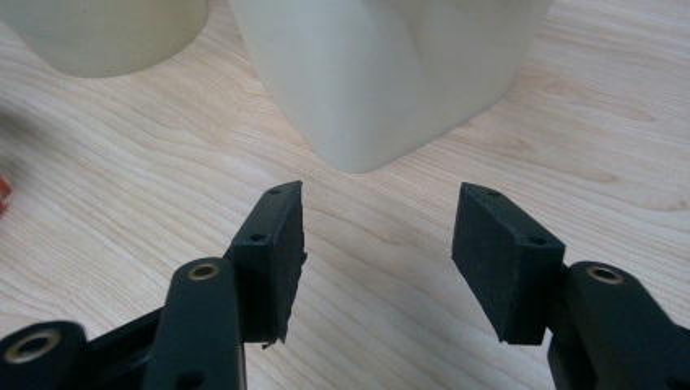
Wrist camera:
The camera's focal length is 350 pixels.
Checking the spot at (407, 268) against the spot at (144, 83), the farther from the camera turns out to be the spot at (144, 83).
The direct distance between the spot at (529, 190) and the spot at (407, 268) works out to 8.2 centimetres.
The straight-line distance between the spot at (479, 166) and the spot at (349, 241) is 8.7 centimetres.
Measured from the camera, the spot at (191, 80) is 24.9 centimetres away.
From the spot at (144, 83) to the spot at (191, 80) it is 3.4 centimetres.
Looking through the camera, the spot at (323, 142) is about 18.6 centimetres away.
